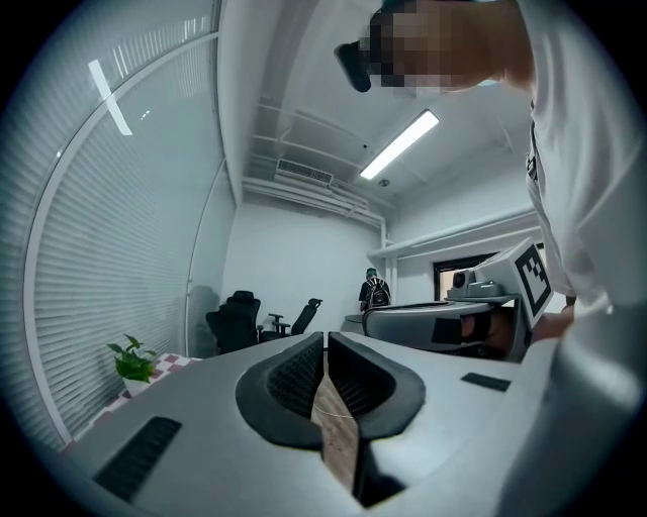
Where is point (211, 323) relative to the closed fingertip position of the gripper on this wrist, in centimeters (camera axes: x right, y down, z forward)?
(-104.1, 56.9, 106.0)

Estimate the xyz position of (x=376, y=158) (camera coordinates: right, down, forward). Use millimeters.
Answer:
(682, -1255, 1654)

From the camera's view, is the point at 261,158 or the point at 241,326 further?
the point at 261,158

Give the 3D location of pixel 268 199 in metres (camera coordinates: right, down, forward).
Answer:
(-1.005, -1.083, 2.641)

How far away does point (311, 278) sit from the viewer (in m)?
2.743

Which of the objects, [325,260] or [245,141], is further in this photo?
[325,260]

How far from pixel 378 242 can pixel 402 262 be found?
78.4cm

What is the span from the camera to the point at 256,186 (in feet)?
7.264

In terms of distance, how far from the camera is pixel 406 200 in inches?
112.30

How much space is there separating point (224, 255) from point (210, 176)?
50.41 inches

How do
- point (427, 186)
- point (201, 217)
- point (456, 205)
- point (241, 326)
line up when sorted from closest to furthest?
point (201, 217), point (241, 326), point (456, 205), point (427, 186)

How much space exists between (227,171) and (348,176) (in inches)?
83.24

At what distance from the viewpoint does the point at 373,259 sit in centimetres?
337.7

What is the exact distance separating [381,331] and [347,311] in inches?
118.88

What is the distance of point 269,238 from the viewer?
8.327 feet

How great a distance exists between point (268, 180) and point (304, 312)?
2.343 metres

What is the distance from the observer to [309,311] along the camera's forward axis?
2.275 m

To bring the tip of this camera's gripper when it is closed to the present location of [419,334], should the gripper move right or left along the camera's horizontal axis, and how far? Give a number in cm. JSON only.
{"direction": "right", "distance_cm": 6.5}

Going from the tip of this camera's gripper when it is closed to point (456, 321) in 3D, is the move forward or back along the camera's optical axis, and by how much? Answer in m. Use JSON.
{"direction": "back", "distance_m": 0.023}

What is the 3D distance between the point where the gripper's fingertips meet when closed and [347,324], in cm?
309.9

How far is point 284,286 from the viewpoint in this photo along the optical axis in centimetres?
252.6

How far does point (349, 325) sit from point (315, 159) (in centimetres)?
322.0

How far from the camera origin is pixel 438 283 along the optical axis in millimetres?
2405

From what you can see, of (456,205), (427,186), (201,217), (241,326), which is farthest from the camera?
(427,186)

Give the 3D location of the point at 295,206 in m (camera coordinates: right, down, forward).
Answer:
(-0.519, -0.992, 2.842)

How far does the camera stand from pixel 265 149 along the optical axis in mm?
2175
